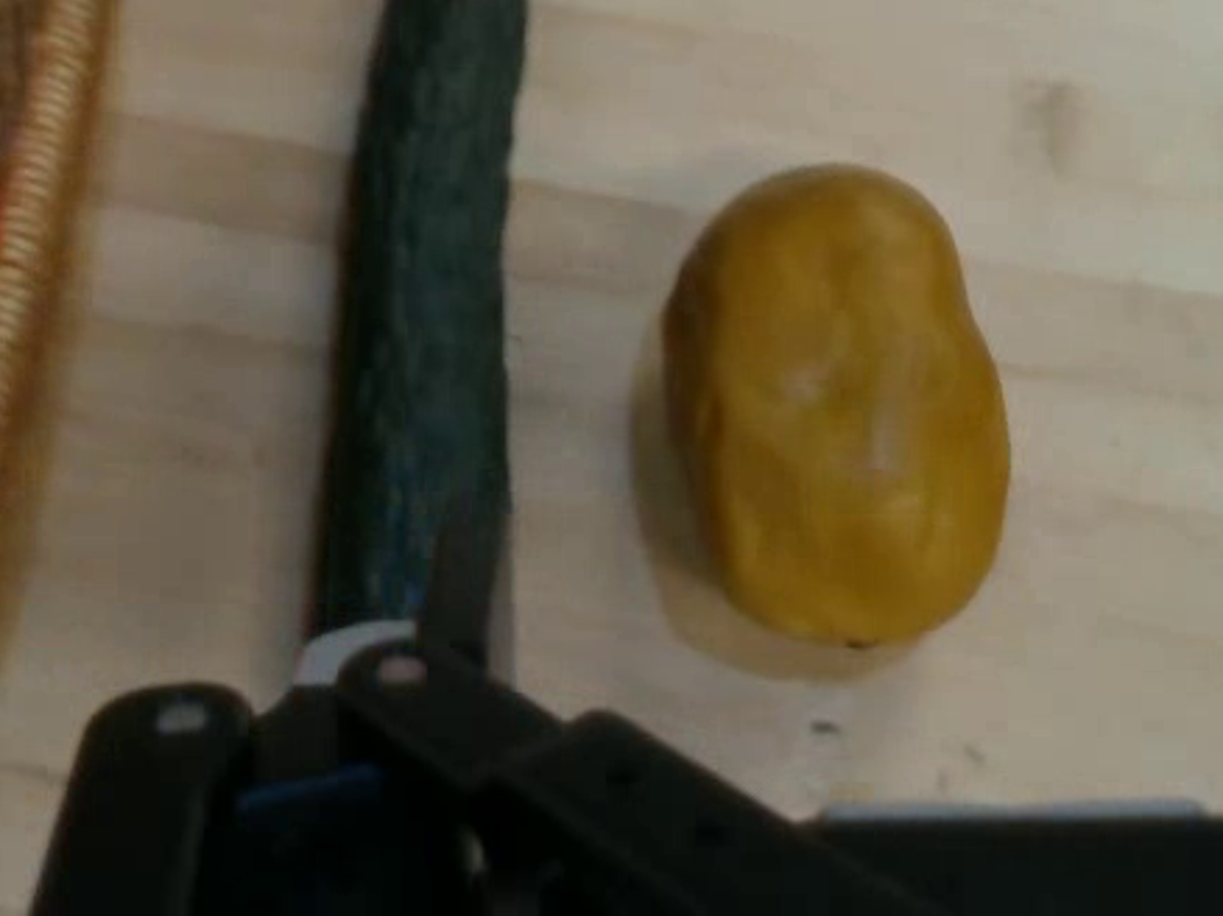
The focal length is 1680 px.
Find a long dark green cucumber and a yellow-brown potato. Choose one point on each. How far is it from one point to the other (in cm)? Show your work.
Long dark green cucumber: pixel (423, 303), depth: about 32.7 cm
Yellow-brown potato: pixel (836, 420), depth: about 29.4 cm
Gap in the image plane: about 7.7 cm
Depth gap = 32.7 - 29.4 = 3.3 cm
Straight-line distance = sqrt(gap in the image plane^2 + depth gap^2) = sqrt(7.7^2 + 3.3^2) = 8.4 cm
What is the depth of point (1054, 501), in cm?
33.9
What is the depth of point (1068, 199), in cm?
36.9
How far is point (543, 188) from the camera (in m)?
0.374
